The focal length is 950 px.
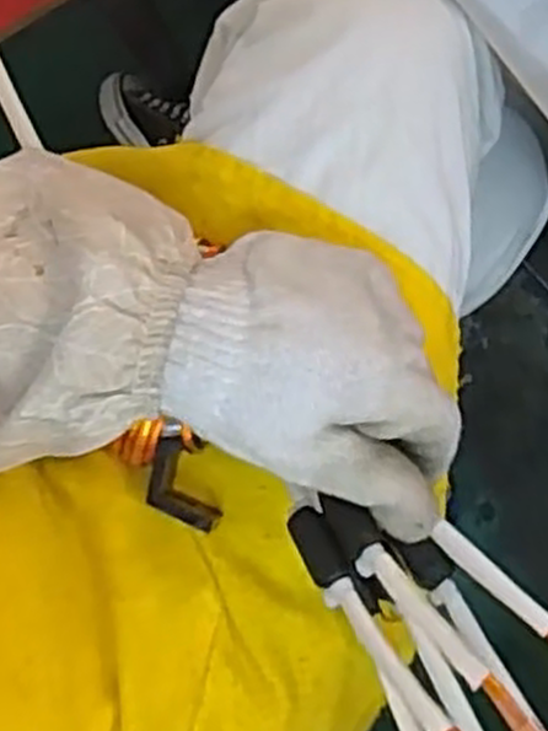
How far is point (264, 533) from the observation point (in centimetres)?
42.5

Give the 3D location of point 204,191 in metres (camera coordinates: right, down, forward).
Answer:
(-0.031, -0.079, 0.430)

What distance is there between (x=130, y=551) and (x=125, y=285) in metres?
0.127

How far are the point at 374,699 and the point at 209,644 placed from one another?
99 millimetres

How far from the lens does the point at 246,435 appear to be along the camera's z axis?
35.2 centimetres

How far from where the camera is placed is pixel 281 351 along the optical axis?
34.0cm

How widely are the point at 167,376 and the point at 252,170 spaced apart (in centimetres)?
12.4

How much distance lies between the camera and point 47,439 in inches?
13.93

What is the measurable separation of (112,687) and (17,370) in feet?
0.464

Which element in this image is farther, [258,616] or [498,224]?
[498,224]

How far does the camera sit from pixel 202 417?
0.348m

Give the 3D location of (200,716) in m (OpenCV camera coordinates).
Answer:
(-0.027, 0.137, 0.425)

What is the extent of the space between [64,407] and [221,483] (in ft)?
0.354

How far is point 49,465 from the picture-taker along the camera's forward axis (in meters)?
0.427

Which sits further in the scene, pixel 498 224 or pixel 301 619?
pixel 498 224

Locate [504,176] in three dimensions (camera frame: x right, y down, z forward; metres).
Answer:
(0.135, -0.110, 0.538)

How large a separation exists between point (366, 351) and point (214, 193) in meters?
0.123

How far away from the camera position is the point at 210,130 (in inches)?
17.41

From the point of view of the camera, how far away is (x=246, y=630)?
41.8 centimetres

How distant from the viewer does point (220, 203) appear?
16.91 inches
